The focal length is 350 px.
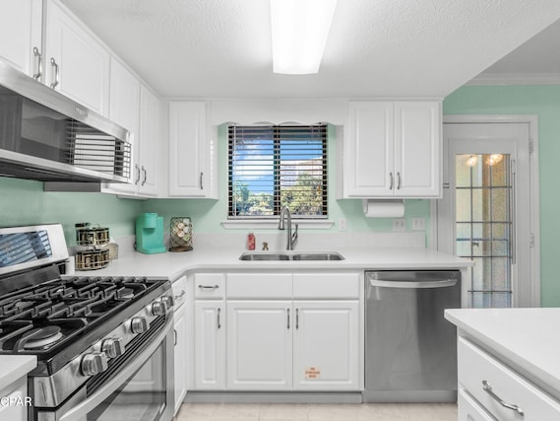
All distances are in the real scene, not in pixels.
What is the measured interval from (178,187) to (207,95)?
0.75 m

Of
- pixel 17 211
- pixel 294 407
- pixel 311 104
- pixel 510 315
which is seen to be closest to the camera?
pixel 510 315

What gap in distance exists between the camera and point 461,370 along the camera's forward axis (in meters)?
1.11

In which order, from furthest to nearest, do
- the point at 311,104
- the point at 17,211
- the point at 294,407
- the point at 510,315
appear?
the point at 311,104, the point at 294,407, the point at 17,211, the point at 510,315

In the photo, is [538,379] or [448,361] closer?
[538,379]

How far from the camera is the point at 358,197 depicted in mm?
2727

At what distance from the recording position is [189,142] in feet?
8.88

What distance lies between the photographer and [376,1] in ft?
4.90

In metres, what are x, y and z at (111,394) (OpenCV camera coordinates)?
(-0.55, 0.60, 1.12)

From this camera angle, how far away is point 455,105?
3.05 metres

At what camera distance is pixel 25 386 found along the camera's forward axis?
0.82 meters

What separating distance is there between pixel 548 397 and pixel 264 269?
1.65 m

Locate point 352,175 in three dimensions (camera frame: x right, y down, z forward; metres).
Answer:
(0.56, -0.28, 2.70)

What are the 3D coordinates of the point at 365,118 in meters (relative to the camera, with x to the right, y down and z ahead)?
(0.66, -0.71, 2.70)

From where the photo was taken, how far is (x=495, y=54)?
2026 mm

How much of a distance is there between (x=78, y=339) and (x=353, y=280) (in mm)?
1663

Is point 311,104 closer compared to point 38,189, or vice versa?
point 38,189

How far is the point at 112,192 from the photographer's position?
1.94 m

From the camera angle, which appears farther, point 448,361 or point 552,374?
point 448,361

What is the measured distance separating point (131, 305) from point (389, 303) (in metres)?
1.59

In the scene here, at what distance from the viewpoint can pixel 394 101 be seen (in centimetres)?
270

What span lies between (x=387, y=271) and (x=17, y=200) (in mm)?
2070

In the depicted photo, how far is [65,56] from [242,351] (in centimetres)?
187
